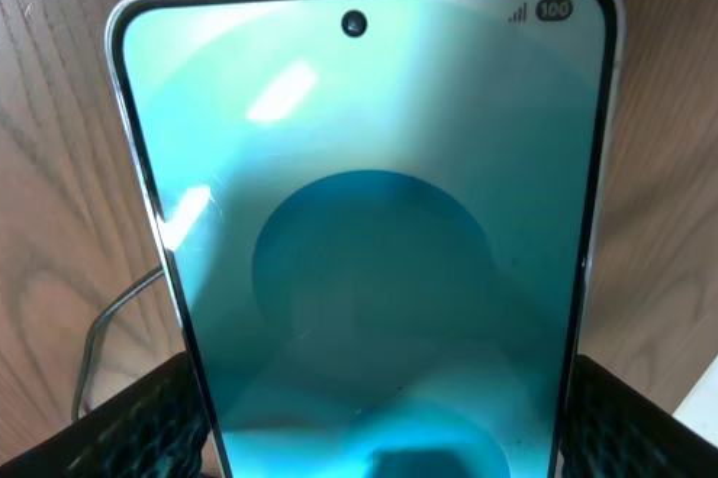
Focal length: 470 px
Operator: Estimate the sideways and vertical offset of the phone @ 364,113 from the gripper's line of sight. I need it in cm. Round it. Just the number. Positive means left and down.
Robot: (0, -6)
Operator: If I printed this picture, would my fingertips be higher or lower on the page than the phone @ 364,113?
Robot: lower
